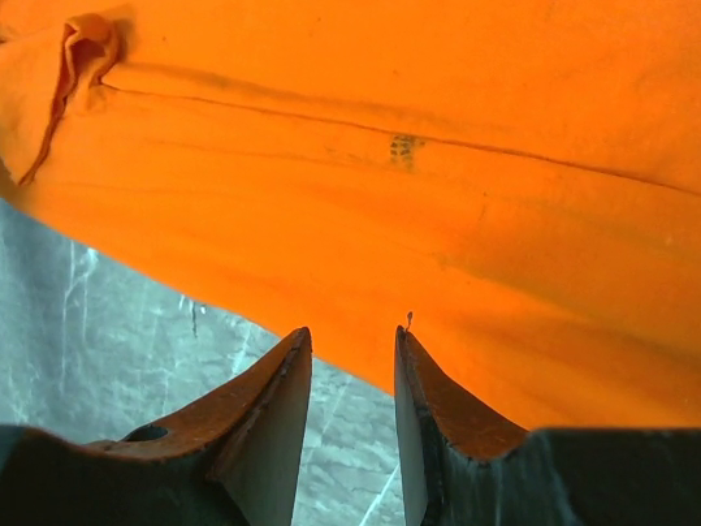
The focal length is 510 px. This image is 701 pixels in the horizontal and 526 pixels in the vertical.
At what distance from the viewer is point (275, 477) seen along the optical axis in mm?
102

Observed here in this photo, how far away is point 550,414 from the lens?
0.170 meters

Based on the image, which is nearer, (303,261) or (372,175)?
(372,175)

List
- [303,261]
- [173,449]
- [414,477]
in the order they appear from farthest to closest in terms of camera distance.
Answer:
[303,261], [414,477], [173,449]

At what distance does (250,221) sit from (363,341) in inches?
3.12

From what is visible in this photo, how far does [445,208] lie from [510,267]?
0.030m

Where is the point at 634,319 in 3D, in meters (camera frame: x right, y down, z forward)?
(0.084, 0.017, 0.147)

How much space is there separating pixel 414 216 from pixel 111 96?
0.625 feet

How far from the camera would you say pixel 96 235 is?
0.329m

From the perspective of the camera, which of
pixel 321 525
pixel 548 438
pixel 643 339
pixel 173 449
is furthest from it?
pixel 321 525

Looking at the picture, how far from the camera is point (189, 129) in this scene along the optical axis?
0.248 m

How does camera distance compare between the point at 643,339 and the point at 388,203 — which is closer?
the point at 643,339

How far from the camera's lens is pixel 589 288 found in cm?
15.4

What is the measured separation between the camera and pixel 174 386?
329mm

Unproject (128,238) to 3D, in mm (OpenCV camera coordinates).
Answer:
(-132, -14, 308)

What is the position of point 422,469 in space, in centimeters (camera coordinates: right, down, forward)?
(1.1, 3.2, 7.7)

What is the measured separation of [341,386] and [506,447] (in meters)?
0.175

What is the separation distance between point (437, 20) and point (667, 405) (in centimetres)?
14.0

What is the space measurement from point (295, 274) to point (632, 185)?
0.140 meters

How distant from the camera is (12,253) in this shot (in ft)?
1.478

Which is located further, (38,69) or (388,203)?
(38,69)

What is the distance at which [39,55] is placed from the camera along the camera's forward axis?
0.296 meters

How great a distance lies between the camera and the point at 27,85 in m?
0.311
